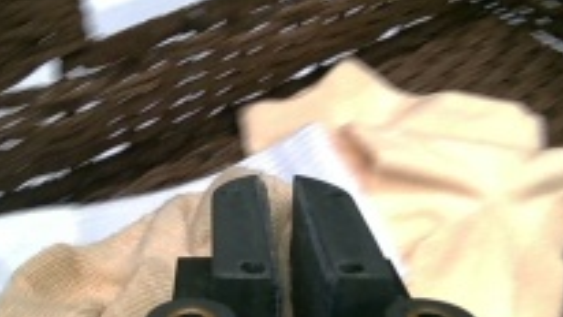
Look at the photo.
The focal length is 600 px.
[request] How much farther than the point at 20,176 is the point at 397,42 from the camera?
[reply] about 9.6 centimeters
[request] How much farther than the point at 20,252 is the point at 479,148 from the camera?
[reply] about 4.6 centimeters
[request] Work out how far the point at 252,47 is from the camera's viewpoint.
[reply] about 23.7 centimeters
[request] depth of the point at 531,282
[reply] about 21.3 centimeters
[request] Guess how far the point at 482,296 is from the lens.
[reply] about 20.8 centimeters
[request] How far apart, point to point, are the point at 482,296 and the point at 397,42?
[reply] about 14.1 centimeters
